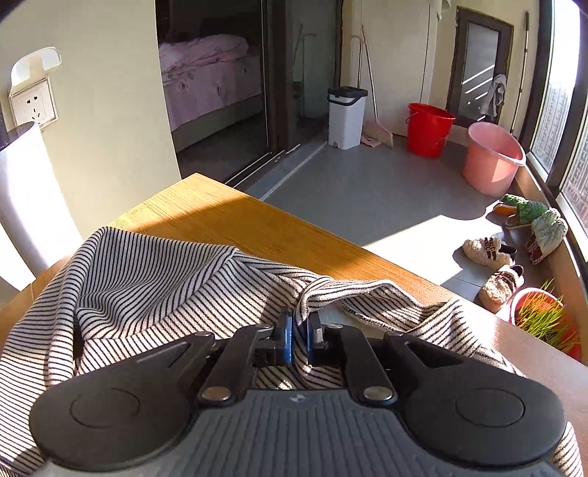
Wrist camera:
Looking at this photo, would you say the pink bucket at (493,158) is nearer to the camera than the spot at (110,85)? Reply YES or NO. NO.
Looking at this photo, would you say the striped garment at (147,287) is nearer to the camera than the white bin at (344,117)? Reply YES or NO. YES.
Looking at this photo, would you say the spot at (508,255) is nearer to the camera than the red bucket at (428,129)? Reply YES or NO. YES.
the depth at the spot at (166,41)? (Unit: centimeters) 103.5
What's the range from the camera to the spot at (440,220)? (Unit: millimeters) 1139
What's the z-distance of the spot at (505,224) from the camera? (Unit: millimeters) 1110
